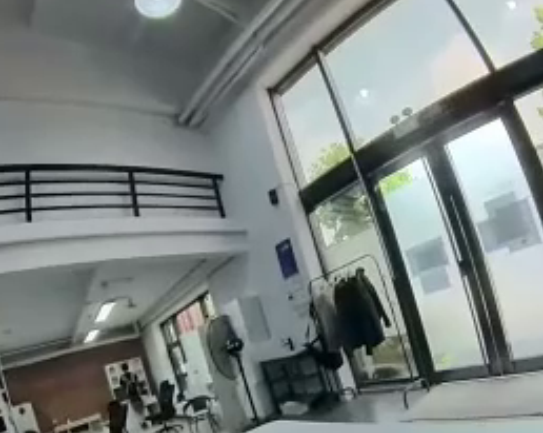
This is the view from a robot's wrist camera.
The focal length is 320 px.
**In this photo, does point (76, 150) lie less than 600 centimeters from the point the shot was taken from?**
yes

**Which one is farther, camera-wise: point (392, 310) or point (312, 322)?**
point (312, 322)

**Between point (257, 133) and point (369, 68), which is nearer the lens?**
point (369, 68)

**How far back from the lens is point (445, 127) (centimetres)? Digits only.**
289

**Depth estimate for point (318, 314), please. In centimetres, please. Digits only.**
334

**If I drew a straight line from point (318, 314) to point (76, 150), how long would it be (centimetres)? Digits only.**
376

